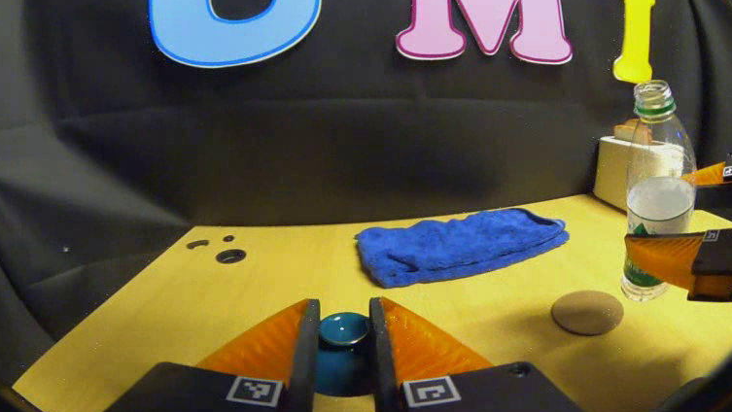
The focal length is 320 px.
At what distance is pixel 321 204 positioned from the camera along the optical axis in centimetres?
58.2

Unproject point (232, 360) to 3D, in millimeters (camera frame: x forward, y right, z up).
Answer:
(89, -44, -64)

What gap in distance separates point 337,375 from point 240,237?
53.0cm

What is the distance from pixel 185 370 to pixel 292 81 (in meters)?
0.46

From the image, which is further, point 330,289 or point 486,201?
point 486,201

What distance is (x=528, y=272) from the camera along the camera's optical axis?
1.317 ft

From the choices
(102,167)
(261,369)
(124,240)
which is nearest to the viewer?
(261,369)

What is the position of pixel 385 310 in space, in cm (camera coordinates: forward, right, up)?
(13.4, 0.9, -5.4)

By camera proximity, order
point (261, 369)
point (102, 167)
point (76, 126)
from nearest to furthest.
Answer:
point (261, 369) → point (76, 126) → point (102, 167)

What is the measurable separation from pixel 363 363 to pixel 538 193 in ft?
2.08

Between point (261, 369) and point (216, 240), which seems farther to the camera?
point (216, 240)

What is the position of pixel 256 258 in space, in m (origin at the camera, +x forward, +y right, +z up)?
(0.506, -0.185, -0.108)

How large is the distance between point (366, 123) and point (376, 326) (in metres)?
0.42

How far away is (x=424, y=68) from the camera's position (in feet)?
1.44

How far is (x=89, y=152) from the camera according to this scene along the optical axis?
42.3 cm

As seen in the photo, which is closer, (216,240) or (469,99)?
(469,99)

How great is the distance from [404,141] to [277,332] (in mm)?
451

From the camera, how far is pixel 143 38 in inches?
13.18

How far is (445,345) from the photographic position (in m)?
0.10

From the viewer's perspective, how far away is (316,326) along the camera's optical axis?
0.12m

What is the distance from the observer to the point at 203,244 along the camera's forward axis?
0.55 meters

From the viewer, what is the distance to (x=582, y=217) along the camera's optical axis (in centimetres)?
53.3

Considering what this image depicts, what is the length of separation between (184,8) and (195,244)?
49.0 cm
